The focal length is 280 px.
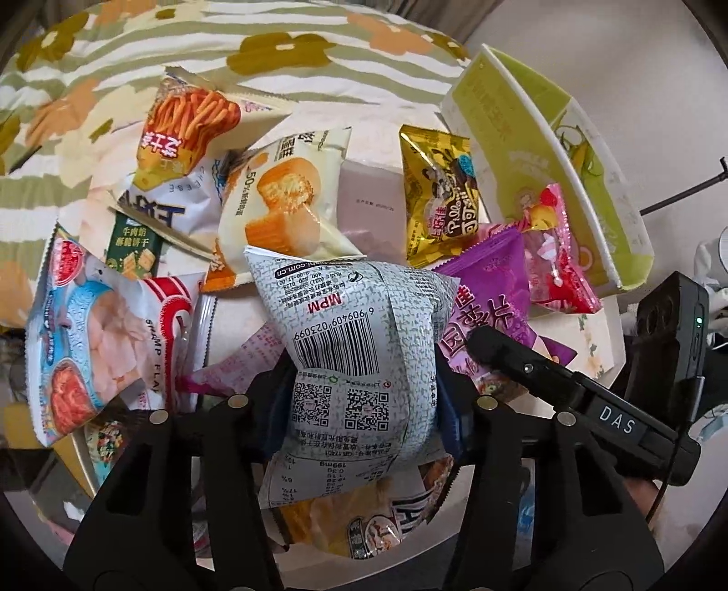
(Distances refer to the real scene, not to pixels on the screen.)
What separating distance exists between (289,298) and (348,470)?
0.217 ft

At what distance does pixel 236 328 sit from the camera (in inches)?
7.16

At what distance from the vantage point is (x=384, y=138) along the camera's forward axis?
28.5 cm

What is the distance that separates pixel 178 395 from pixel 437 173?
9.19 inches

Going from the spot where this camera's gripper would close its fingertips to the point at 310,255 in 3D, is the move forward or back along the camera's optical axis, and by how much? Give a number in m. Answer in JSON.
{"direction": "forward", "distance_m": 0.021}

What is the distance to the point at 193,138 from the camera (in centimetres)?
12.8

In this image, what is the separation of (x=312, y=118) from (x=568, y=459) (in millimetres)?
324

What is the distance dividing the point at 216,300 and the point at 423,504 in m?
0.193

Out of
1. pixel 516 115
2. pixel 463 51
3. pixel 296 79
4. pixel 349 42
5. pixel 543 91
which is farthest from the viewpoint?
pixel 463 51

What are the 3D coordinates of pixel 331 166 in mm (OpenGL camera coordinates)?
(-21, 73, -170)

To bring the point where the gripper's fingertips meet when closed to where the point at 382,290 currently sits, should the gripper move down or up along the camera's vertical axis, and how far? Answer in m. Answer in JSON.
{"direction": "up", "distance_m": 0.031}

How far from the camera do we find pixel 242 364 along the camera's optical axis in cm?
13.4

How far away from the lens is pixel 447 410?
0.078 meters

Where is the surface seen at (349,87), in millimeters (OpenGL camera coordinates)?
(-35, 445, -542)

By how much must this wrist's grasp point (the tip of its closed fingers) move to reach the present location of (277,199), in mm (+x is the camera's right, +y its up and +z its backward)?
(-49, 80, -19)

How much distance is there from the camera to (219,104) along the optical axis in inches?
5.21

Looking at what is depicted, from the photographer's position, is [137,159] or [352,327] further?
[137,159]

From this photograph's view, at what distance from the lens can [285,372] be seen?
0.298 ft

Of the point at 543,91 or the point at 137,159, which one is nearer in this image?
the point at 137,159

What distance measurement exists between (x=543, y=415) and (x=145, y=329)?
14.49 inches

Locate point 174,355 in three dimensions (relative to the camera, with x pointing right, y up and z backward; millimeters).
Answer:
(-99, -40, -118)

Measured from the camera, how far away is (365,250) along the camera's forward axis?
0.203 metres

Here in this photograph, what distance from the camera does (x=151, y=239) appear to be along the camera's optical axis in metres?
0.165

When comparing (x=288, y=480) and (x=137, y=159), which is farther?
(x=137, y=159)

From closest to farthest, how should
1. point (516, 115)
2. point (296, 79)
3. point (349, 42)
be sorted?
point (516, 115)
point (296, 79)
point (349, 42)

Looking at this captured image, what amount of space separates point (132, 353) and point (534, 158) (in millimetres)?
333

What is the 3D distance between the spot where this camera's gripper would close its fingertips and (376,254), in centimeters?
9.3
